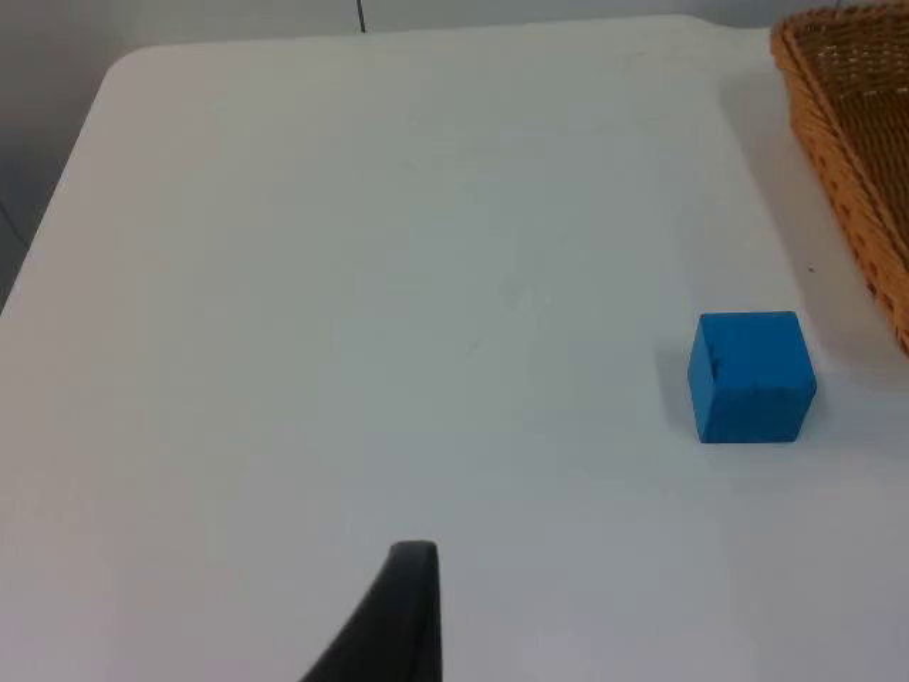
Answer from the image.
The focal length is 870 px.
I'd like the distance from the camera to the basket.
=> about 61.2 centimeters
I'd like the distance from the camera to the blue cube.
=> about 42.4 centimeters
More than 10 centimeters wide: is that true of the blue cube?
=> nope
